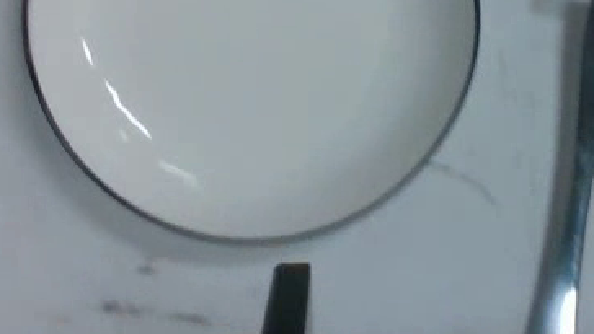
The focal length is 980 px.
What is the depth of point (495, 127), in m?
0.42
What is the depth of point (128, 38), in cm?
41.1
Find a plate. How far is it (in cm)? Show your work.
Pixel: (247, 20)
Endpoints: (23, 16), (480, 16)
Apparent size = 480 - 23 = 457 px
Physical size ≈ 18.3 cm
Distance from the camera = focal length × physical size / apparent size = 980 × 18.3 / 457 = 39.2 cm
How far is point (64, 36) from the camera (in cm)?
40.4
